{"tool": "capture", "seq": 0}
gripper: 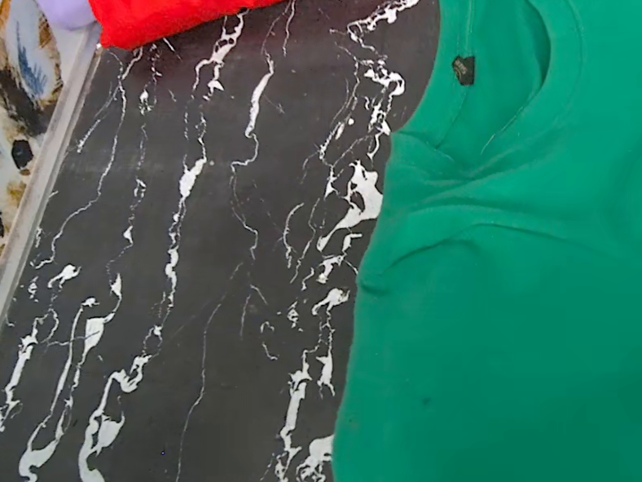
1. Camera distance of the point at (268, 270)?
13.4 inches.
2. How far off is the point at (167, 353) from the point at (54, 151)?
7.7 inches.
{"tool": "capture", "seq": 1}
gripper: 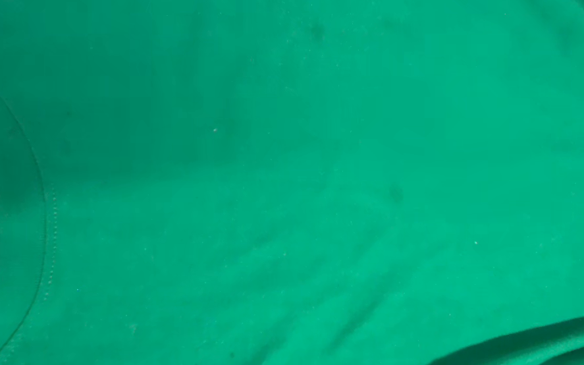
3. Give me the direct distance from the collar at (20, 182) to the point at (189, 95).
3.4 inches.
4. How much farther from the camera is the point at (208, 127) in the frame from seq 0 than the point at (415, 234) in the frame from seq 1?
6.0 inches.
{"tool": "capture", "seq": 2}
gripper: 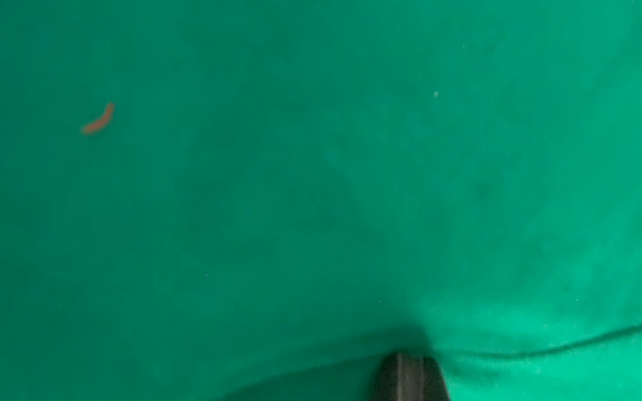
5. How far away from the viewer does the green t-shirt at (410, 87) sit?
3.5 inches.
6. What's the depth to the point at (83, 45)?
3.5 inches.
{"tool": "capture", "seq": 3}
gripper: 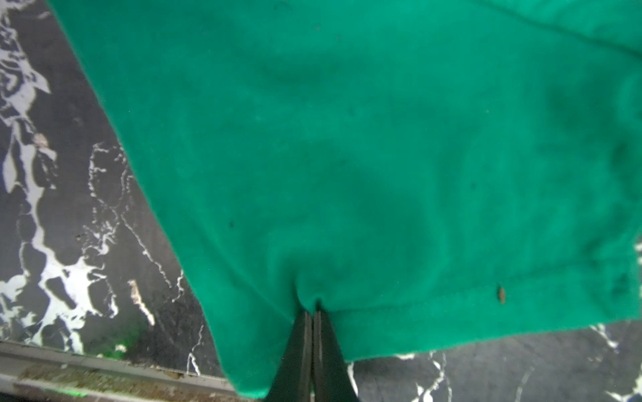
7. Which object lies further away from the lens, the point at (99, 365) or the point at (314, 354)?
The point at (99, 365).
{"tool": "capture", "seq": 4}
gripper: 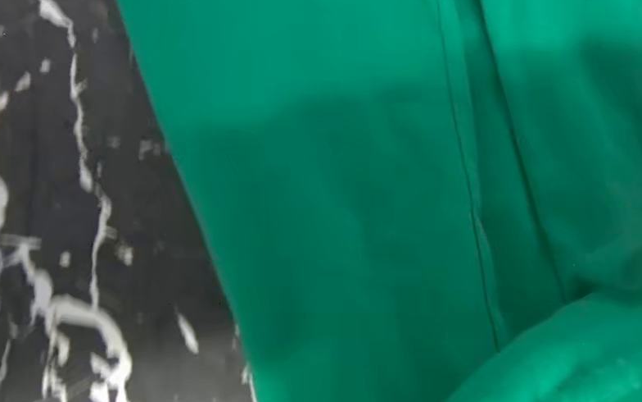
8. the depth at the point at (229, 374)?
6.9 inches.
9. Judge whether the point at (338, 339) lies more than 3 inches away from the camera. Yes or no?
Yes.
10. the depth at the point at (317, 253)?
6.8 inches.
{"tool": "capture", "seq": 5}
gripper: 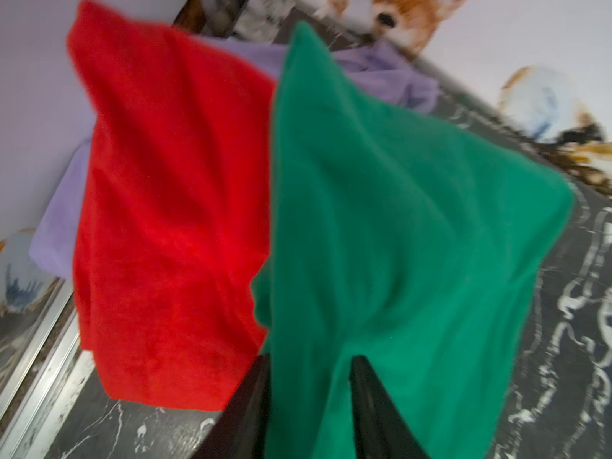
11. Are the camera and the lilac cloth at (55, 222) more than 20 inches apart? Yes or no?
No.
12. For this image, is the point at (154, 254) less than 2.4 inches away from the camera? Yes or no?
No.
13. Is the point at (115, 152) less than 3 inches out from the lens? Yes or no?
No.
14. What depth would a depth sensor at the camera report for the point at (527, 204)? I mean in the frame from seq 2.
3.8 inches.
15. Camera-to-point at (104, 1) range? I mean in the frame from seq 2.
3.4 inches.
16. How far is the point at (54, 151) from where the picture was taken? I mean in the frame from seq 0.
17.9 inches.
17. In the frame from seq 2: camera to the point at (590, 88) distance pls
3.4 inches.
